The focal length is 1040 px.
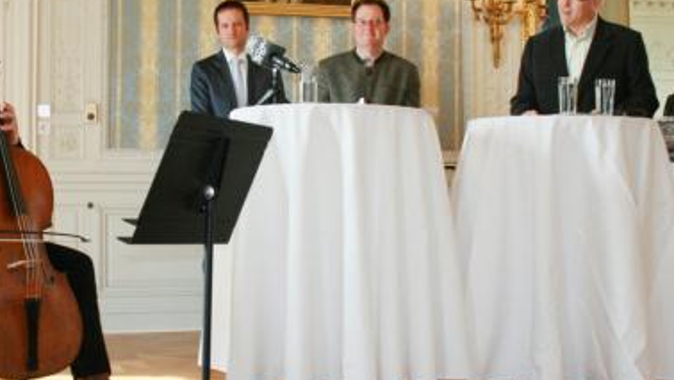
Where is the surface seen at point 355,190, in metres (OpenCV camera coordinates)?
(0.06, 0.00, 3.21)

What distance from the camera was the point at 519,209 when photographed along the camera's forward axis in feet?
11.7

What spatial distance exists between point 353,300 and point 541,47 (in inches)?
67.7

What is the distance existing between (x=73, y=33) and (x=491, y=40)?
2472 millimetres

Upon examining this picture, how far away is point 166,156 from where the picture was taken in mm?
2338

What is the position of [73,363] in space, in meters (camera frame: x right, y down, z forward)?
(-0.79, 0.52, 3.09)

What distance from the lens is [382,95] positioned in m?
4.53

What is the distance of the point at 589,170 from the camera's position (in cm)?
355

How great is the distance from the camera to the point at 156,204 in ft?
7.79

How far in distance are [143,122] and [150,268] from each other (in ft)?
2.71

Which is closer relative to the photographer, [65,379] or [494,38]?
[65,379]

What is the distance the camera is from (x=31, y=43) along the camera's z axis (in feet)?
18.5

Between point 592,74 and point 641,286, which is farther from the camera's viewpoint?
point 592,74

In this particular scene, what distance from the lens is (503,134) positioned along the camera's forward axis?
3.59 meters

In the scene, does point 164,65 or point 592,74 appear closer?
point 592,74

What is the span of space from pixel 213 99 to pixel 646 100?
1892 mm

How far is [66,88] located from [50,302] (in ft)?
10.1

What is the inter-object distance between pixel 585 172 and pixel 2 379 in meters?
2.00

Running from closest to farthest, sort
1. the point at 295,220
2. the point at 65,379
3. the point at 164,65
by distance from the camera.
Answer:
the point at 295,220
the point at 65,379
the point at 164,65

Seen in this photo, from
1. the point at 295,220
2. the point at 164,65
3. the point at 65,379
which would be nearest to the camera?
the point at 295,220

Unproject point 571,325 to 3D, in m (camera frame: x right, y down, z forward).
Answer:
(0.78, 0.45, 3.55)

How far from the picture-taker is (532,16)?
6297 mm

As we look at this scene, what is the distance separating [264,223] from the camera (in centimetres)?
325
